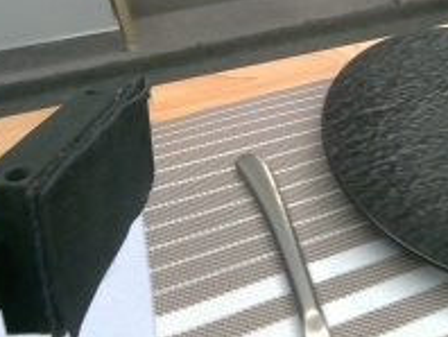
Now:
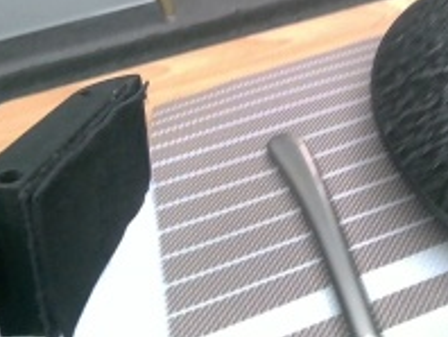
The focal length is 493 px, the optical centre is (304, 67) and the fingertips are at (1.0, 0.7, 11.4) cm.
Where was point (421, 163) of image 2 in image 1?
[357, 180]
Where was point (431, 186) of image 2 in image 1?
[363, 196]
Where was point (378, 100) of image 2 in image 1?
[327, 130]
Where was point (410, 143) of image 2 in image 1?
[350, 164]
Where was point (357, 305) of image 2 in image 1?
[304, 286]
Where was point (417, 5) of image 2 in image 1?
[363, 55]
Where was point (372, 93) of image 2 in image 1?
[322, 125]
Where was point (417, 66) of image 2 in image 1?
[359, 105]
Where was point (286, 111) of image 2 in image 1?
[250, 137]
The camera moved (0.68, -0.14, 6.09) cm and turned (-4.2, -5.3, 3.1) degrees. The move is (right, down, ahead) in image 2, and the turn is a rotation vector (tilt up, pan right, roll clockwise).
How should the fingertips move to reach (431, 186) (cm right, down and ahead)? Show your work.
In image 1: (363, 196)
Lens distortion: small
Corrected for the turn = (363, 196) rotated by (4.2, 5.3, -3.1) degrees = (415, 155)
Shift in y = 155 - 186 = -31 px
Pixels from centre = 155 - 67 = 88 px
Depth = (focal length * move down - pixels from centre * move ahead) / shift = (493 * (-0.14) - 88 * 6.09) / (-31) = (-69.02 - 535.92) / (-31) = -604.94 / (-31) = 19.5 cm
Right of the camera = (x - centre x) * depth / focal length = (431 - 304) * 19.5 / 493 = 5.0 cm
Down from the camera = (y - centre y) * depth / focal length = (186 - 67) * 19.5 / 493 = 4.7 cm
Offset = (right, down, depth) - fingertips = (5.0, 4.7, 19.5) - (1.0, 0.7, 11.4) = (4.0, 4.0, 8.1) cm
Is that point where the fingertips would close? no
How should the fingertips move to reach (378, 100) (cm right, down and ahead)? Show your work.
In image 1: (327, 130)
Lens distortion: small
Corrected for the turn = (327, 130) rotated by (4.2, 5.3, -3.1) degrees = (375, 91)
Shift in y = 91 - 100 = -9 px, too small to triangulate
Depth by eye: about 23.2 cm
Right of the camera = (x - centre x) * depth / focal length = (378 - 304) * 23.2 / 493 = 3.5 cm
Down from the camera = (y - centre y) * depth / focal length = (100 - 67) * 23.2 / 493 = 1.6 cm
Offset = (right, down, depth) - fingertips = (3.5, 1.6, 23.2) - (1.0, 0.7, 11.4) = (2.5, 0.9, 11.8) cm
Is that point where the fingertips would close? no
